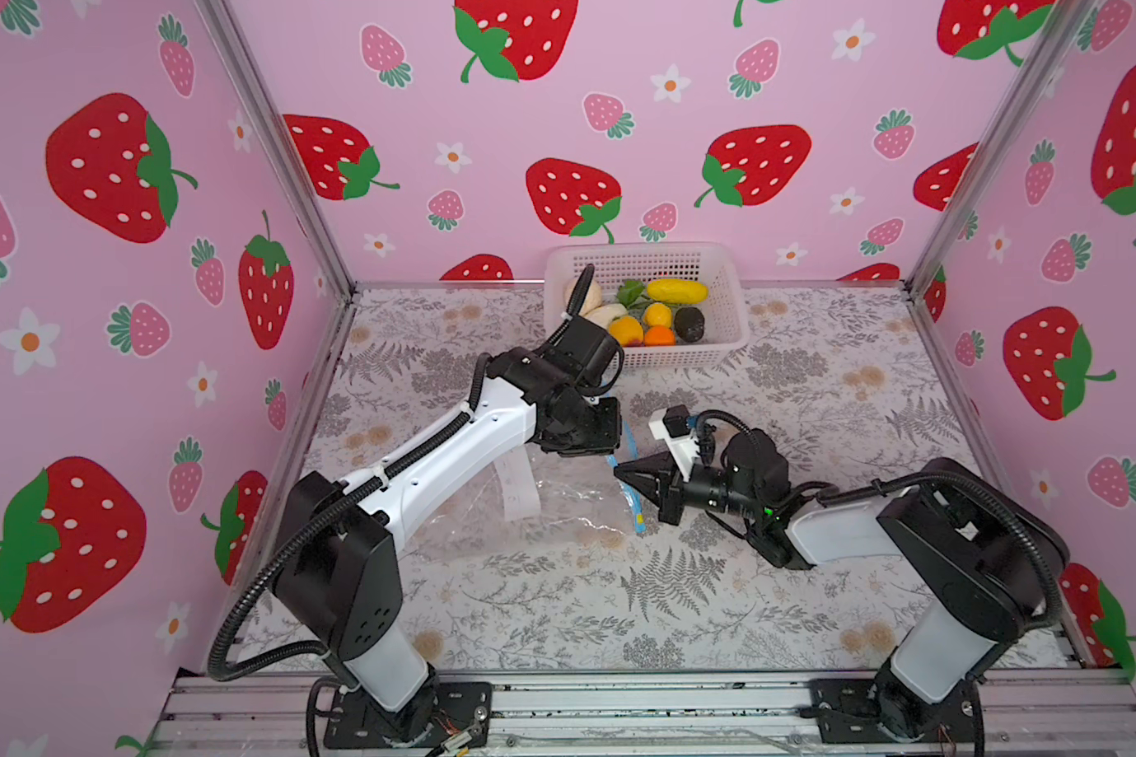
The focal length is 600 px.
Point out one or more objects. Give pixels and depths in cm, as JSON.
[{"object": "yellow toy lemon", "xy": [657, 315], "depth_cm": 113.3}, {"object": "aluminium front rail frame", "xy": [1073, 733], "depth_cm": 74.2}, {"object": "orange toy tangerine", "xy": [657, 334], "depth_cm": 111.0}, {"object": "yellow toy banana", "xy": [670, 291], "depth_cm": 116.8}]
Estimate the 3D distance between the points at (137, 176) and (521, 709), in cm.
80.8
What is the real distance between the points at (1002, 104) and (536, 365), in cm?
90.2
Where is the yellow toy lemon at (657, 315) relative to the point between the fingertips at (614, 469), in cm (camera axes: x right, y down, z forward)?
8.9, -22.7, 30.0
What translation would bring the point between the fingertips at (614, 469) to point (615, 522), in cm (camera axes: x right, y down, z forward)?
0.2, 7.5, 0.7
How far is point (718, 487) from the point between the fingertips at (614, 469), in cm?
14.8
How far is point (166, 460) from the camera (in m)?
0.774
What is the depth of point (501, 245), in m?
1.213
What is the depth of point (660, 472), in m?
0.780
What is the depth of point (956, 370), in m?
1.156
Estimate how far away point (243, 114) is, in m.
0.933
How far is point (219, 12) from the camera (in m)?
0.832
